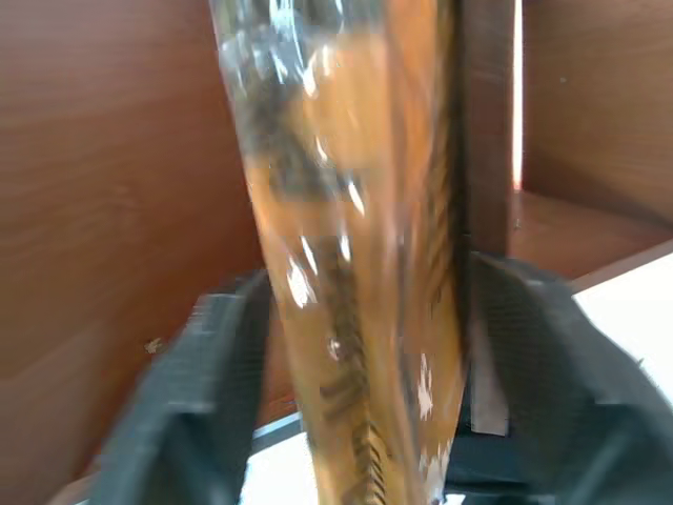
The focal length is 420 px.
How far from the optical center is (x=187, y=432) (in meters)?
0.061

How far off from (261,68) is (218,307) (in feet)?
0.144

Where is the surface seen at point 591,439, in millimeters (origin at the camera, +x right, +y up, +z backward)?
(40, -29, -64)

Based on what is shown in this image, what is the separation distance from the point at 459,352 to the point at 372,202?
0.211ft

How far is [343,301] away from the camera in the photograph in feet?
0.245

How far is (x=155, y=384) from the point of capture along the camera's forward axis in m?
0.064

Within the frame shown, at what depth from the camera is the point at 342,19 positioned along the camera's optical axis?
6.5cm

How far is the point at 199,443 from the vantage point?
64 mm

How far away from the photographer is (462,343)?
0.117 metres

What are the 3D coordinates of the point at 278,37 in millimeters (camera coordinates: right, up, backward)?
(-10, 36, -68)

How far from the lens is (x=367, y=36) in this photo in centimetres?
6.5

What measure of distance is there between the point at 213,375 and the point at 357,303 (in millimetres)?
27

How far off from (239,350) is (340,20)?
0.190 feet

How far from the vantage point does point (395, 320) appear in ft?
0.247

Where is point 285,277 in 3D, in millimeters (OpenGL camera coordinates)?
(-9, -4, -77)

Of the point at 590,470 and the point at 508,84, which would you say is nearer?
the point at 590,470

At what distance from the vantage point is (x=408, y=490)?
87 mm

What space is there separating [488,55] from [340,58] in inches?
1.81

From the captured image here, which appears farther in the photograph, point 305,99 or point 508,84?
point 508,84

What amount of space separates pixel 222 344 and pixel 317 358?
0.064 feet
